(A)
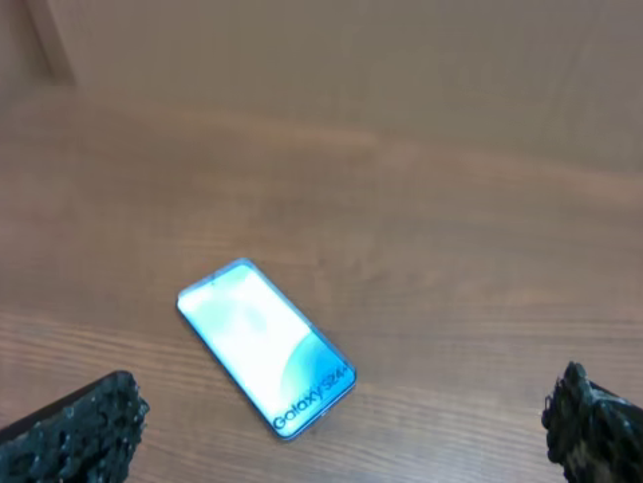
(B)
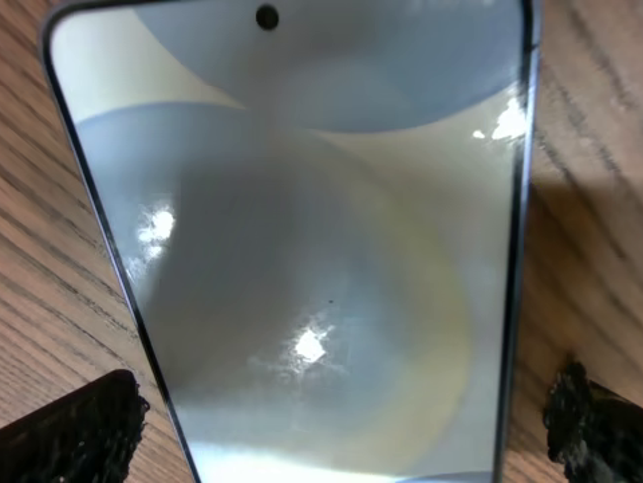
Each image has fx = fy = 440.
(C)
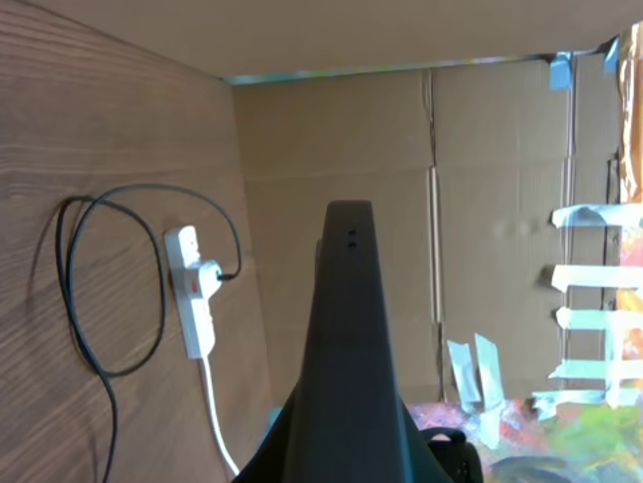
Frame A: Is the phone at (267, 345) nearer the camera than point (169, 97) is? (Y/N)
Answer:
Y
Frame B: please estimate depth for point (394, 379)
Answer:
Maybe 3.5 in.
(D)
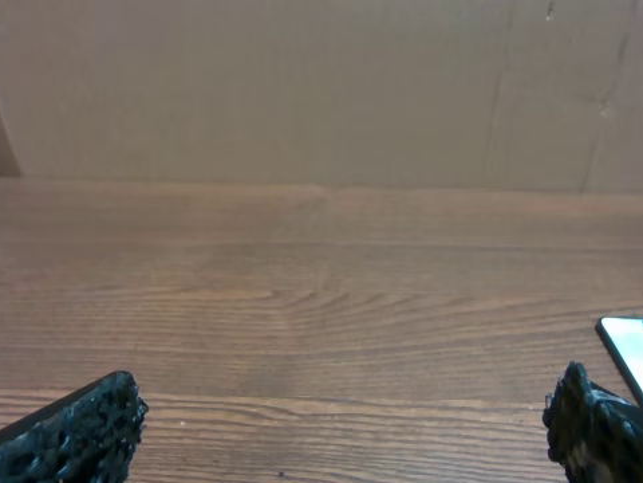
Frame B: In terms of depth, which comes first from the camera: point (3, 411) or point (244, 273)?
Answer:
The nearer one is point (244, 273).
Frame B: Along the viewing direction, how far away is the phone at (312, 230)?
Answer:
It's about 3.1 in away.
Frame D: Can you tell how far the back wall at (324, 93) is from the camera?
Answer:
About 22.5 in from the camera.
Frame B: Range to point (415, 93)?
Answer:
2.6 in.
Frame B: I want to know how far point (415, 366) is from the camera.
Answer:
Looks like 3.4 in.
